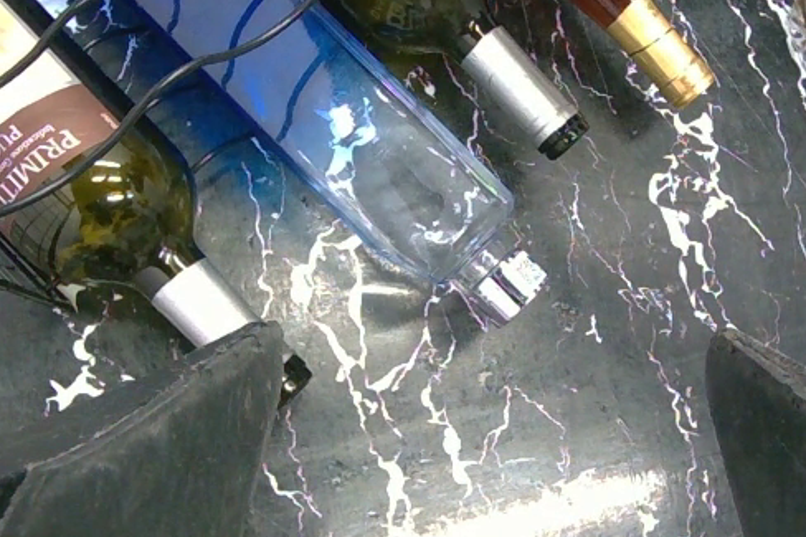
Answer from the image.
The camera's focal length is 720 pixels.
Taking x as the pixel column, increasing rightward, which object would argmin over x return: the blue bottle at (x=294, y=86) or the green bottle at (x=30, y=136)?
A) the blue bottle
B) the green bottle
B)
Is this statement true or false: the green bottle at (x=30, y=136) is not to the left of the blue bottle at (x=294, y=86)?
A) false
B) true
A)
